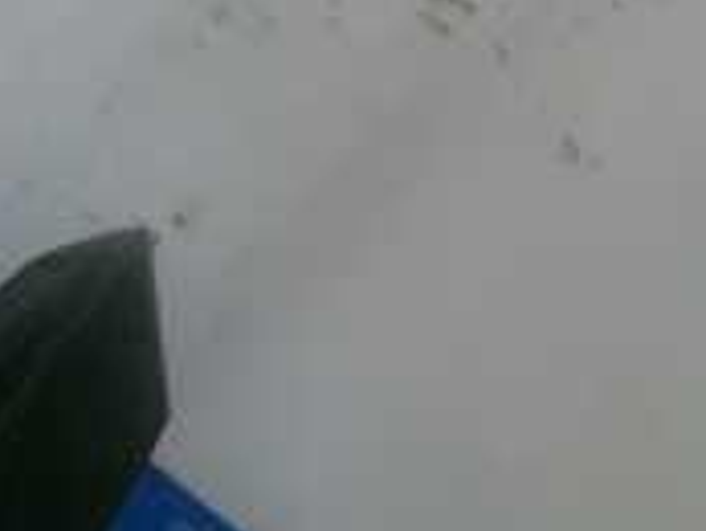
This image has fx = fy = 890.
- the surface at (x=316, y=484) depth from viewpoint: 33.3 cm
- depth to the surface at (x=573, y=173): 32.0 cm
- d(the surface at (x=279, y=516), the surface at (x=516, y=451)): 9.0 cm
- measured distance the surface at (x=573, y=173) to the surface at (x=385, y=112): 7.3 cm
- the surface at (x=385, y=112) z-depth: 32.3 cm
